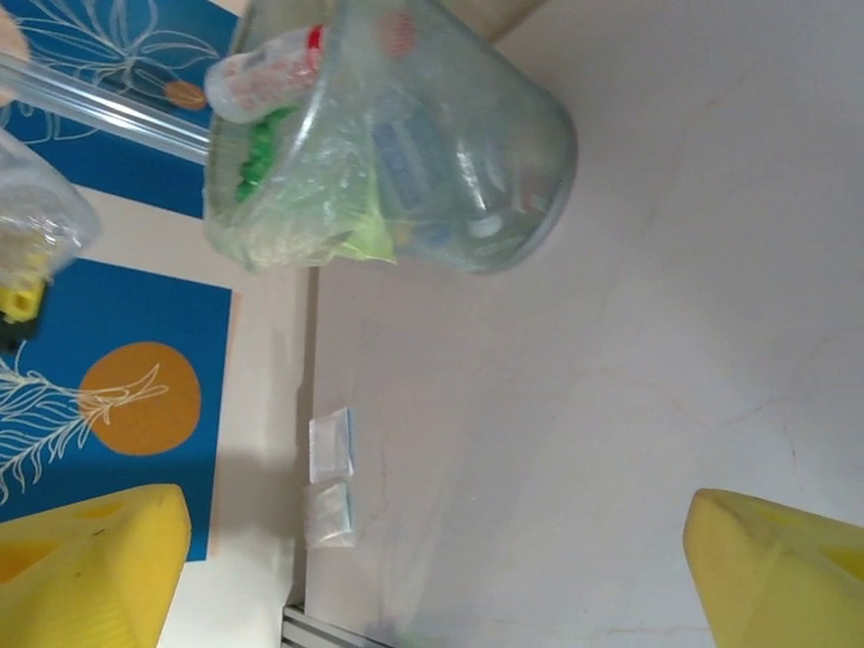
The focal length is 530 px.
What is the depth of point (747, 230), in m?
0.388
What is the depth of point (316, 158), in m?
0.367
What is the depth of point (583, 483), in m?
0.455
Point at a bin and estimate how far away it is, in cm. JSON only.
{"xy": [427, 151], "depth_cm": 41.4}
